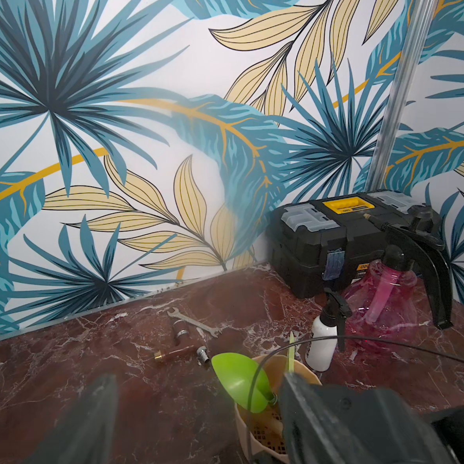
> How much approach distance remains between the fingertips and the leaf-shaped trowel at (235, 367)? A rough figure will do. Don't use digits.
Eight inches
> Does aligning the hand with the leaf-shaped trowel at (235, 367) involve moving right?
Yes
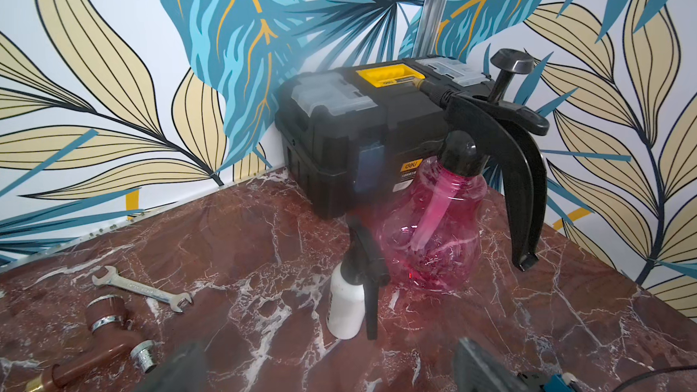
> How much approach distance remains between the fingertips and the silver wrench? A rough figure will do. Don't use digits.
Nine inches
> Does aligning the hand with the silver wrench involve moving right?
No
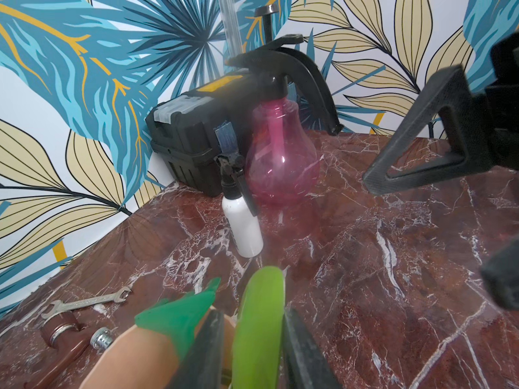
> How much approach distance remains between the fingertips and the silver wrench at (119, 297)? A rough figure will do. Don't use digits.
Seven inches
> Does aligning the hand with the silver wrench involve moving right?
No
